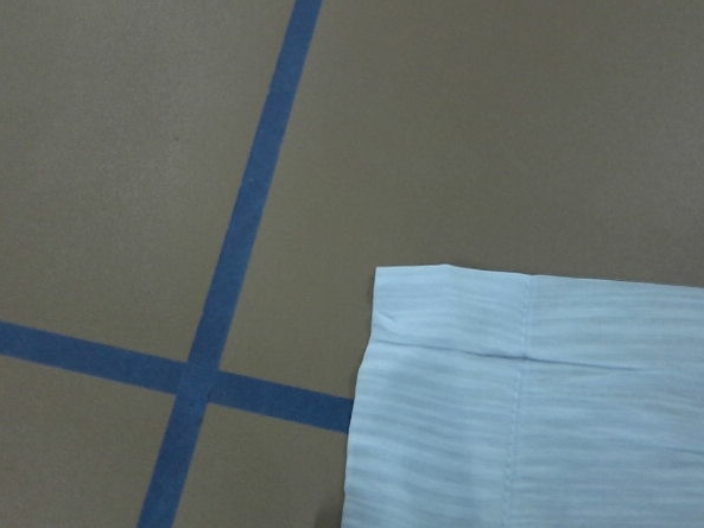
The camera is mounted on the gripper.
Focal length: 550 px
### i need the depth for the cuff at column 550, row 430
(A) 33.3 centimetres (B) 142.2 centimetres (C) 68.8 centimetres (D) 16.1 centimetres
(D)

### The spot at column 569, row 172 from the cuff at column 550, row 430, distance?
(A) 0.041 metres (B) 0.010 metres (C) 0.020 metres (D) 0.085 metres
(D)

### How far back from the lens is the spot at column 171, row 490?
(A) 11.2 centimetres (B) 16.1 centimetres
(B)

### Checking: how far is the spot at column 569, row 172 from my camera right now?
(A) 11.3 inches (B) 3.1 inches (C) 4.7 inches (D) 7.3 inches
(D)

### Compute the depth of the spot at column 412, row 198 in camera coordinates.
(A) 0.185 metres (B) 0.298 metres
(A)

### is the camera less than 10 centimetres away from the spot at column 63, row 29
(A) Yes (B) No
(B)

